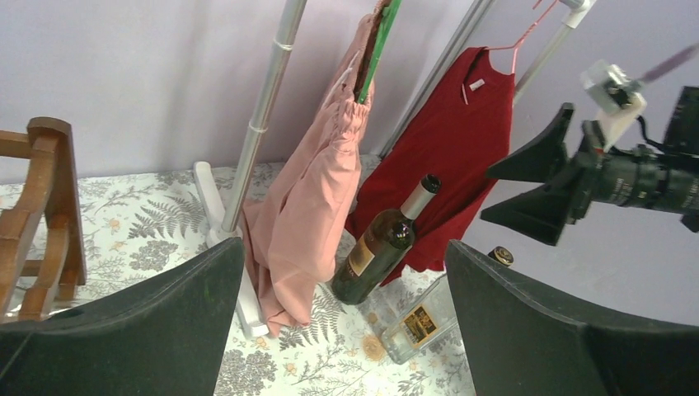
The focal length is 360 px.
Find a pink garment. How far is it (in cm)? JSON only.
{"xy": [294, 222], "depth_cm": 40.0}
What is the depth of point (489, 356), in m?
0.104
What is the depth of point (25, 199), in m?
0.290
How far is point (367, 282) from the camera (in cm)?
59.9
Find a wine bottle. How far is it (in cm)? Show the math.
Location: (387, 239)
Endpoints: (370, 224), (406, 252)
Apparent size = sqrt((406 - 370)^2 + (252 - 224)^2) = 46 px
Actual size ≈ 7.0 cm
Distance from the camera = focal length * actual size / apparent size = 360 * 7.0 / 46 = 54.8 cm
